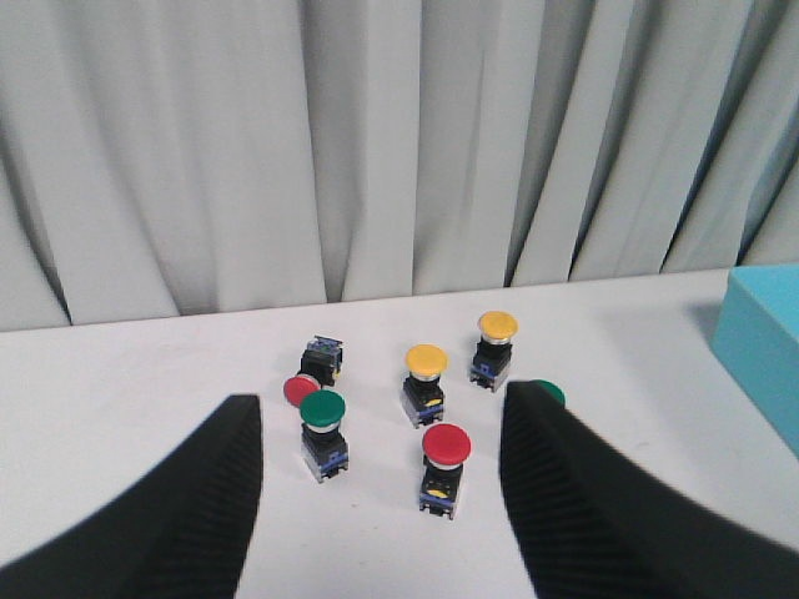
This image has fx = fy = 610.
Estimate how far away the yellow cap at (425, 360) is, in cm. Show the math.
Actual size ≈ 3.8 cm
Endpoints: (406, 360), (447, 360)
Size in pixels = 447 - 406 = 41 px
Depth = focal length × actual size / size in pixels = 610 × 3.8 / 41 = 56.5 cm
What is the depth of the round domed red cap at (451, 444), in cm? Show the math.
Actual size ≈ 3.6 cm
Endpoints: (423, 444), (470, 444)
Size in pixels = 470 - 423 = 47 px
Depth = focal length × actual size / size in pixels = 610 × 3.6 / 47 = 46.7 cm
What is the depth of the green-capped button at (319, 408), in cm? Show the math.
Actual size ≈ 3.7 cm
Endpoints: (300, 408), (345, 408)
Size in pixels = 345 - 300 = 45 px
Depth = focal length × actual size / size in pixels = 610 × 3.7 / 45 = 50.2 cm
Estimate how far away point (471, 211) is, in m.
0.68
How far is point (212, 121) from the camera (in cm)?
57.0
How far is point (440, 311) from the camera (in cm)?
72.9
